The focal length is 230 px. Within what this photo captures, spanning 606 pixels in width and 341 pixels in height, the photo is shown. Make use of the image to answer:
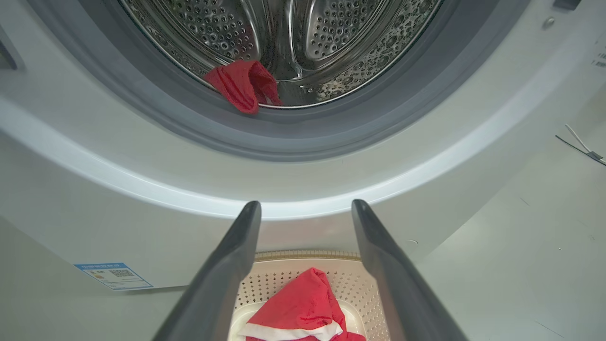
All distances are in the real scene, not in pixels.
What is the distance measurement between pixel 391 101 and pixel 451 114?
6.5 centimetres

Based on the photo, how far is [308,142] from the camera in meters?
0.220

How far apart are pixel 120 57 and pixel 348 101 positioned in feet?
0.590

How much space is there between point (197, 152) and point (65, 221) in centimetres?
17.6

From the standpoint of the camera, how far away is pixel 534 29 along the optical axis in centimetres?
16.1

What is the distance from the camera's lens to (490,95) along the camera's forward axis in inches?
7.99

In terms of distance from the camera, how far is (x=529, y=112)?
0.669 feet

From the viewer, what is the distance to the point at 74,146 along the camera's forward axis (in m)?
0.180

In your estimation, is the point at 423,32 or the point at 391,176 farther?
the point at 391,176

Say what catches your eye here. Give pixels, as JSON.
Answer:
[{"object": "steel drum", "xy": [331, 38]}]

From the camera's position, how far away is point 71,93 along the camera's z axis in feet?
0.505

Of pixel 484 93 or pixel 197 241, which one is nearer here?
pixel 484 93

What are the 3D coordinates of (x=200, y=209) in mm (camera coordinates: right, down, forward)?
(-109, 30, 243)

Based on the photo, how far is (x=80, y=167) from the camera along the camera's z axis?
0.187m

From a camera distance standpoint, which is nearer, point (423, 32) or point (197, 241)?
point (423, 32)

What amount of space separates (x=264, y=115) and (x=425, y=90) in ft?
0.456

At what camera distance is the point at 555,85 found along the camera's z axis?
0.186 m

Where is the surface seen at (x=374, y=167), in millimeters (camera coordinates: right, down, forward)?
(79, -14, 258)
